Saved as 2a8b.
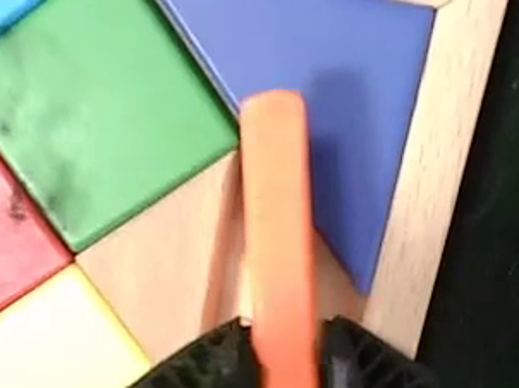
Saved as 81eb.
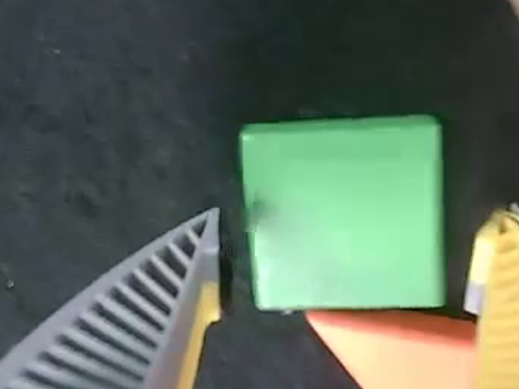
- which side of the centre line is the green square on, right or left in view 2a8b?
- Left
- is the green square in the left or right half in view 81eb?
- Right
